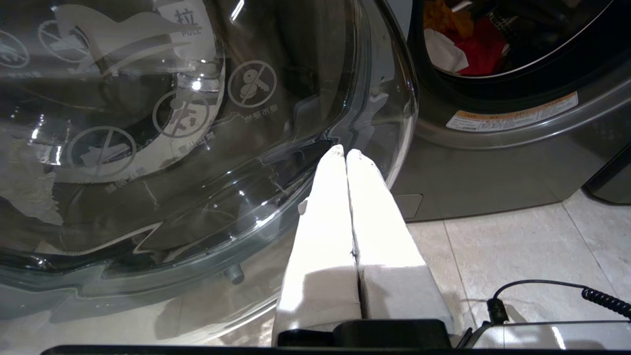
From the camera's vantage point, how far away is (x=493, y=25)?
86.5cm

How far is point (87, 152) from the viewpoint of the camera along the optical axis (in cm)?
26.9

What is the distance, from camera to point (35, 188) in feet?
0.84

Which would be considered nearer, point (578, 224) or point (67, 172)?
point (67, 172)

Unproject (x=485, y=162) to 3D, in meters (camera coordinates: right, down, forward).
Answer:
(0.352, -0.037, 0.656)

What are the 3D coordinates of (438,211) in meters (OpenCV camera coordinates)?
(0.307, 0.075, 0.794)

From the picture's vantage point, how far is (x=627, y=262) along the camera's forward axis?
75.7 centimetres

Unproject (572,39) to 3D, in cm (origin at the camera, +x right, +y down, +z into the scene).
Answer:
(48.2, -26.5, 59.4)

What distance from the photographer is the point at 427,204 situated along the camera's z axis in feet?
2.51

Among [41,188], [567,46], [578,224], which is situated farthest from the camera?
[578,224]

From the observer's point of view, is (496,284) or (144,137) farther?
(496,284)

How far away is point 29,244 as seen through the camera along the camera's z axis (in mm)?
280

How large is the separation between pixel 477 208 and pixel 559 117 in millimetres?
281

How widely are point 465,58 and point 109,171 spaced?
64.7 centimetres

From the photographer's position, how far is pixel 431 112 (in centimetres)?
57.9

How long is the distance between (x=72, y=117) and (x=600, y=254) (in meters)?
1.05

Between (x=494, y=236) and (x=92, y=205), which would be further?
(x=494, y=236)

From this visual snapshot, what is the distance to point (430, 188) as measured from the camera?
71.1 centimetres

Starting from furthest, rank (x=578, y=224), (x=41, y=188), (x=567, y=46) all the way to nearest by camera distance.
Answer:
(x=578, y=224), (x=567, y=46), (x=41, y=188)

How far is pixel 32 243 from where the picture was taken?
0.28 meters

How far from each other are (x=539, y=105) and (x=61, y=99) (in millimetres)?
708

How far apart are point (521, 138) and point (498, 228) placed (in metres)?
0.30

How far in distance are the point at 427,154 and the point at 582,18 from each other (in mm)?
390
